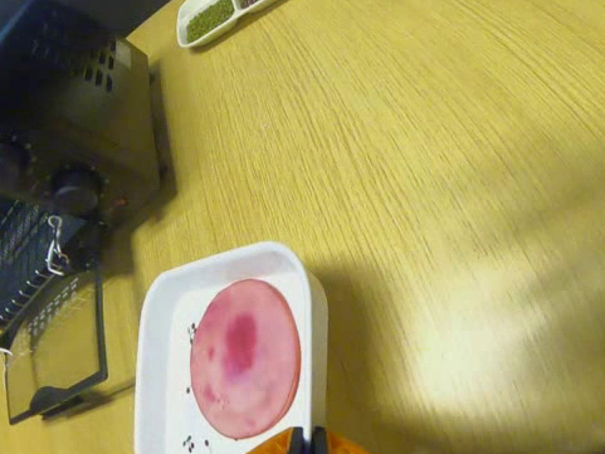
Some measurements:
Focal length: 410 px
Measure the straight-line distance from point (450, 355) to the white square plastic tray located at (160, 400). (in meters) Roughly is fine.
0.16

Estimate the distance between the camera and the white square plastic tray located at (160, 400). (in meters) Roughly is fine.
0.20

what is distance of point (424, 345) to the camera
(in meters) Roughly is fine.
0.18

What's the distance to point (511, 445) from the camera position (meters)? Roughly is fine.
0.14

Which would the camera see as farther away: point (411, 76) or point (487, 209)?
point (411, 76)

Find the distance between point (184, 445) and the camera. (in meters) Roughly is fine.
0.18

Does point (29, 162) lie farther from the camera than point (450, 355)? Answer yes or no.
yes

